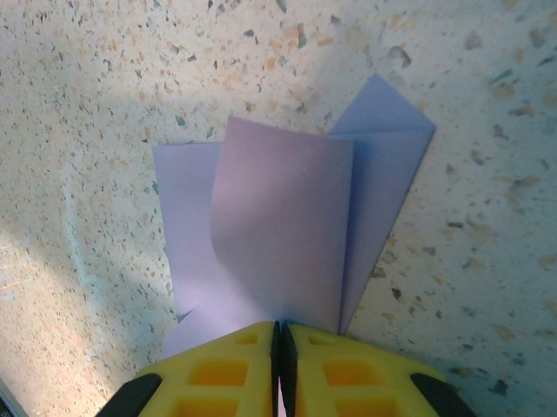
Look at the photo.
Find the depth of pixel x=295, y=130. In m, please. 0.077
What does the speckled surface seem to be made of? It looks like terrazzo, with small stone-like chips set in a pale base.
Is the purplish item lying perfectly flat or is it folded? It's folded.
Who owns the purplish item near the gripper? I can't tell who owns it from this photo.
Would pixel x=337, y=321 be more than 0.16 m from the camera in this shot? No.
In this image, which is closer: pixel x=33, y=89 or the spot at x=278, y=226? spot at x=278, y=226
